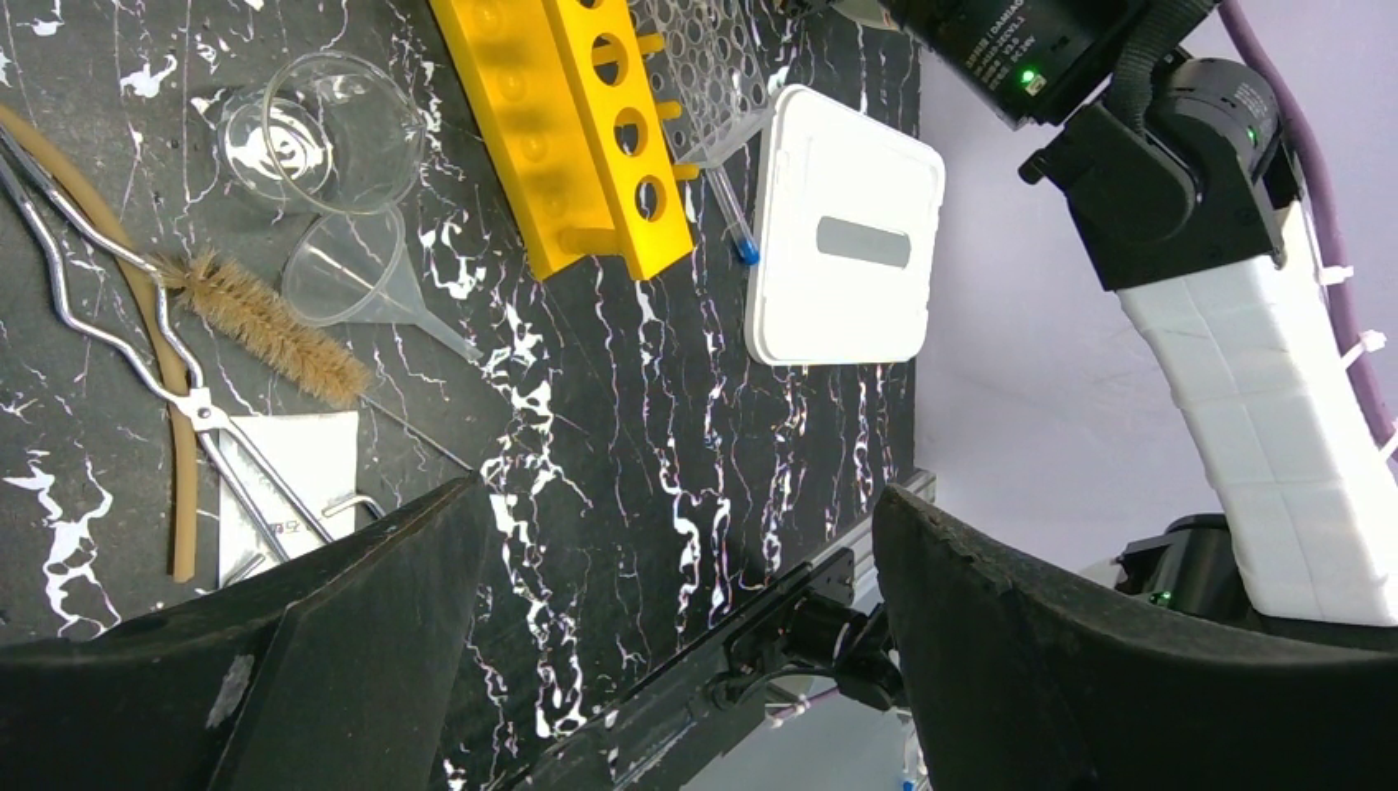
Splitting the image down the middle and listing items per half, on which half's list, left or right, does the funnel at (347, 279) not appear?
right

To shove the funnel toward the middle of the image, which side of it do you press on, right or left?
left

